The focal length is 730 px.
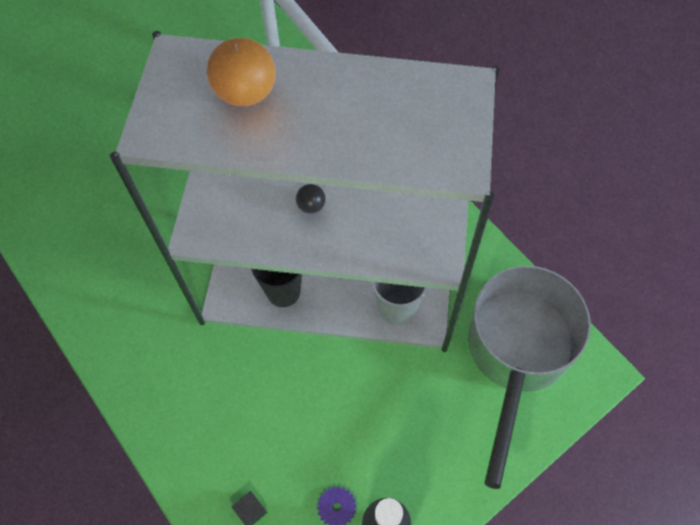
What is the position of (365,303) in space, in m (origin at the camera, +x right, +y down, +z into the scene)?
(0.026, 0.065, 1.161)

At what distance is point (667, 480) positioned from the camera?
174.4 cm

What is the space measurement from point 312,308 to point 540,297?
14.40 inches

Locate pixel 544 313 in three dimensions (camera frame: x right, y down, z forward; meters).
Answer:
(0.310, 0.082, 1.159)

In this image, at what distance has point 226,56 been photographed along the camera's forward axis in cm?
72.7

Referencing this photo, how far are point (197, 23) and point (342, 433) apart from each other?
2.817 ft

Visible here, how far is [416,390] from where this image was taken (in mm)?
1112

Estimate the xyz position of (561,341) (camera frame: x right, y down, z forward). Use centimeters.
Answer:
(33.1, 12.5, 113.7)

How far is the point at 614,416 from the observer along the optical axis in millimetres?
1813

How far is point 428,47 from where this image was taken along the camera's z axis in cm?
235.4

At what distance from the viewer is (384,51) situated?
2347mm

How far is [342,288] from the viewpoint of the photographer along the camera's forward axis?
1.173m

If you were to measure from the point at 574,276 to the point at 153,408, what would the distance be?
1.274 meters

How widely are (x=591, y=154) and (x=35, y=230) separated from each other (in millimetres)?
1574

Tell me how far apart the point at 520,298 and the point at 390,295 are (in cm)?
21.0

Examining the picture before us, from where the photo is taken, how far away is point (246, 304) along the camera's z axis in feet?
3.819

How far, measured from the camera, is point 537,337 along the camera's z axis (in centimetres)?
114.1
